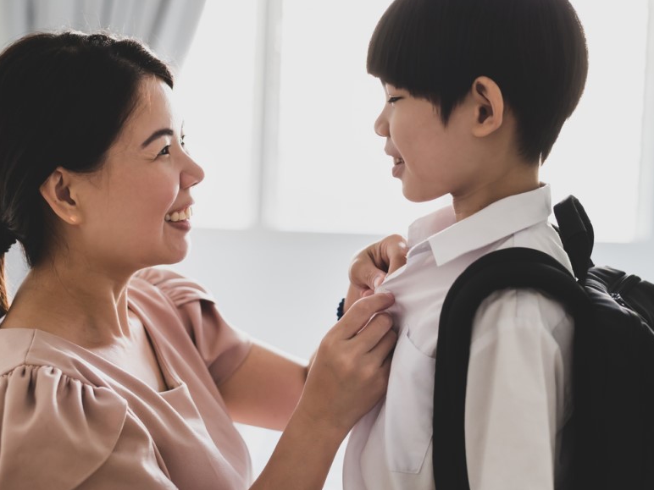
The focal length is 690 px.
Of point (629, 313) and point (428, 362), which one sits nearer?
point (629, 313)

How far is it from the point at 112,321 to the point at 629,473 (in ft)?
2.88

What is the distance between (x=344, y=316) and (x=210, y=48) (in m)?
3.44

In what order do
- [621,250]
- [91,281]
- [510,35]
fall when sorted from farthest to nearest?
[621,250] > [91,281] > [510,35]

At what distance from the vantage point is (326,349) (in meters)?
0.97

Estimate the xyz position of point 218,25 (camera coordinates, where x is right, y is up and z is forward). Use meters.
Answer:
(-0.64, 1.29, 4.06)

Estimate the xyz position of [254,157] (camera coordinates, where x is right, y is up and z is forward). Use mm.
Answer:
(-423, 511, 4049)

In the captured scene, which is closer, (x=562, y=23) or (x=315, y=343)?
(x=562, y=23)

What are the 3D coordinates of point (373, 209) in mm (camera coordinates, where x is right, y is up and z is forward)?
(272, 209, 4064)

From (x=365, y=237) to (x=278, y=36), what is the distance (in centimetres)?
126

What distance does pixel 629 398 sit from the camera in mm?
665

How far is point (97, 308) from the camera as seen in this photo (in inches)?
47.4

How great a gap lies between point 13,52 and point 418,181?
663 mm

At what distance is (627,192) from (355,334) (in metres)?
3.43

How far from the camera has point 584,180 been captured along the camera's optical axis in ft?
12.9

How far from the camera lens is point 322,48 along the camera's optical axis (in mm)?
3997

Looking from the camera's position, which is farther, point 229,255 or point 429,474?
point 229,255

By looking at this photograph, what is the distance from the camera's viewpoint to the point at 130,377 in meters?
1.10

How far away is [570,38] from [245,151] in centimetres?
338

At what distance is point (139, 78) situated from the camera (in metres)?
1.15

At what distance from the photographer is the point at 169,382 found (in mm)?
1242

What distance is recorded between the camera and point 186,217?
1245 mm

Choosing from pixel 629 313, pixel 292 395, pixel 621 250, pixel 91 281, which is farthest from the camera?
pixel 621 250
